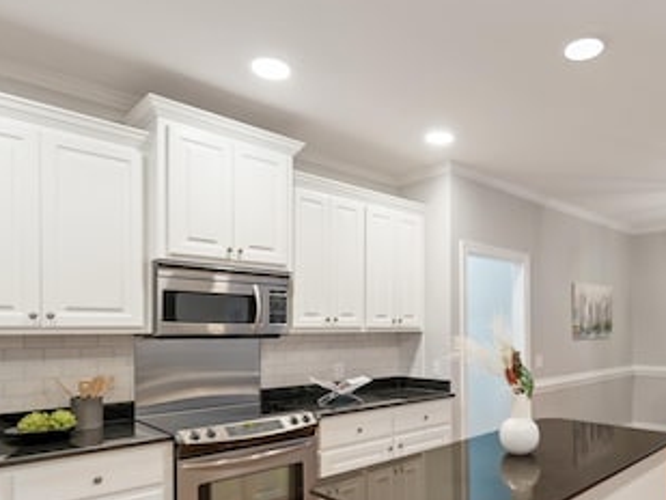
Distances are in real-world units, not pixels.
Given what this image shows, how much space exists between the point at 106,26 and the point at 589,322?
4.69 metres

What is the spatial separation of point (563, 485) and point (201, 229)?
2.21m

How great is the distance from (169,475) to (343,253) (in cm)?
174

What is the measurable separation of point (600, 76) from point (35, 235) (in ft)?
9.06

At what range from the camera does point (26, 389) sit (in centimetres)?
273

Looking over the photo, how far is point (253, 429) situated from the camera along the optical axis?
2608 mm

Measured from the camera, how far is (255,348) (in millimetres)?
3345

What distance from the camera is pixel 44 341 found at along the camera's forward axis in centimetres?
280

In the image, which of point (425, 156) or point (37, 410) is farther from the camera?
point (425, 156)

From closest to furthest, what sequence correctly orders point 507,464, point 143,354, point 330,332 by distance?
point 507,464 < point 143,354 < point 330,332

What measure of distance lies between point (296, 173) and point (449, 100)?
42.5 inches

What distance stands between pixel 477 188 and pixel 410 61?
1.79 metres

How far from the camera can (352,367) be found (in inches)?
150

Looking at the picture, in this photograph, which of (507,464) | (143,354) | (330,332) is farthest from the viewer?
(330,332)

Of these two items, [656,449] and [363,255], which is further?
[363,255]

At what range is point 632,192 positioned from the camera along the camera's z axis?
4354 millimetres

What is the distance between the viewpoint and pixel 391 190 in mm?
4268

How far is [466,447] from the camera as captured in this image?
6.32 feet

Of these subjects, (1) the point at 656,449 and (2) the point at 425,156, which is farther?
(2) the point at 425,156

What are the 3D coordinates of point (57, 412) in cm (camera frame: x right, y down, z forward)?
(-122, 77, 255)

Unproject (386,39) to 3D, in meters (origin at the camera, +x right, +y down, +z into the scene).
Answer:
(0.27, -0.91, 2.38)

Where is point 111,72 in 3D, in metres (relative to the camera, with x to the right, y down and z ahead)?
(-1.01, -0.82, 2.91)

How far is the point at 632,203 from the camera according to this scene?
4715 mm
